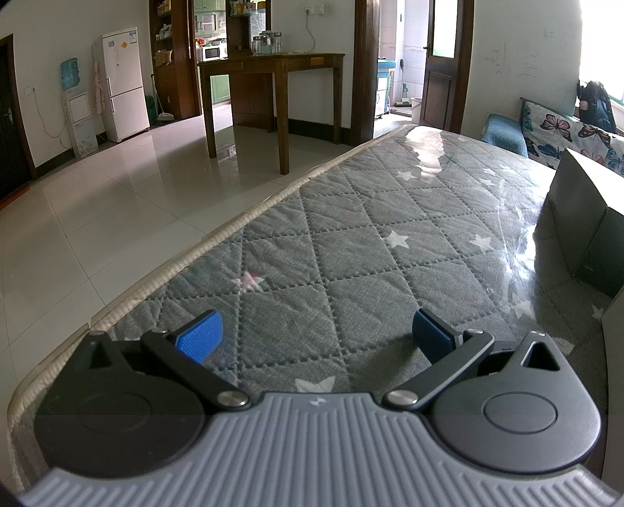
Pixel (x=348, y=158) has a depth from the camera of 349 millimetres.
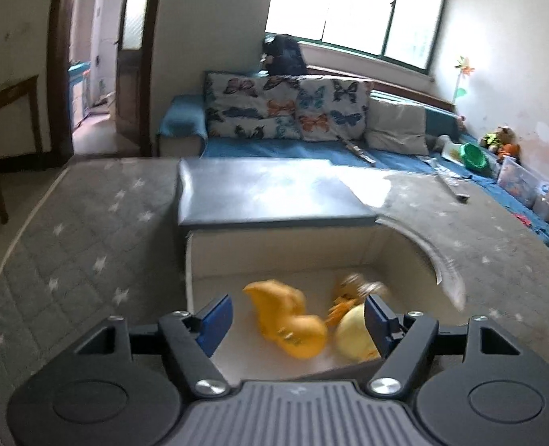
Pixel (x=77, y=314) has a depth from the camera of 281 millimetres.
